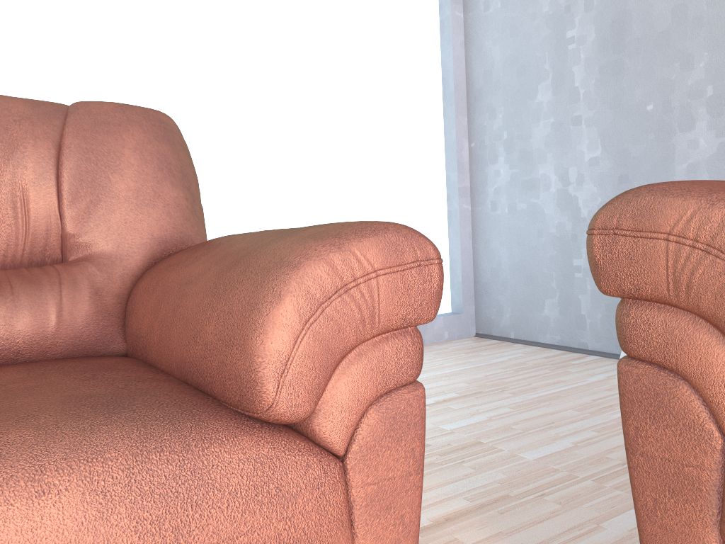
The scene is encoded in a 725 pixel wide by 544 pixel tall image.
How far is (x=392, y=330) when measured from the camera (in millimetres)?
774

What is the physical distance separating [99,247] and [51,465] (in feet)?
2.18

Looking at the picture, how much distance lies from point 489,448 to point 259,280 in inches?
47.5

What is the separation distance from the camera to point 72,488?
57 centimetres

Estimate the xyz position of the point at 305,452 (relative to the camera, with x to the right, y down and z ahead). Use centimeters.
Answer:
(-6, 20, 70)

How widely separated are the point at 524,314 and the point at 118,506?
2.86m

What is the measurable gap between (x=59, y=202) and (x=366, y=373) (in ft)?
2.37

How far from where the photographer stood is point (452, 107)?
3445mm

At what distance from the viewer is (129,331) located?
3.62ft

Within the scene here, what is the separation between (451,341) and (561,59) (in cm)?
153

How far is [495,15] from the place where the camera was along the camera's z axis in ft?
10.7

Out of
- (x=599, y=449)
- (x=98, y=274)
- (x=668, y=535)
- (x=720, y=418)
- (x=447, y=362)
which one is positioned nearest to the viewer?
(x=720, y=418)

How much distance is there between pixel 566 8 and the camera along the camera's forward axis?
2.89 meters

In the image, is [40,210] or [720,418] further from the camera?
[40,210]

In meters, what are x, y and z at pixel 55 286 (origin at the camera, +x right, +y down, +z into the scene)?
(-0.51, 0.02, 1.04)

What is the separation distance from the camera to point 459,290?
3.51m

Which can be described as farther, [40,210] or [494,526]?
[494,526]

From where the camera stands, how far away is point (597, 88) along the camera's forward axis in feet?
9.12

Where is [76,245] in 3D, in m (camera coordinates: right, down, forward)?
(-0.53, -0.05, 1.16)

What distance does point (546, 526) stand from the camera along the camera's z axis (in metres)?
1.27

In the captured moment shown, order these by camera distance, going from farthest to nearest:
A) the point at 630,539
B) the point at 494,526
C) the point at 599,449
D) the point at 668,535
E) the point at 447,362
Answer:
the point at 447,362
the point at 599,449
the point at 494,526
the point at 630,539
the point at 668,535

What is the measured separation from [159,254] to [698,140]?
6.97 ft

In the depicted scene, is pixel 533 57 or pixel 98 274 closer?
pixel 98 274
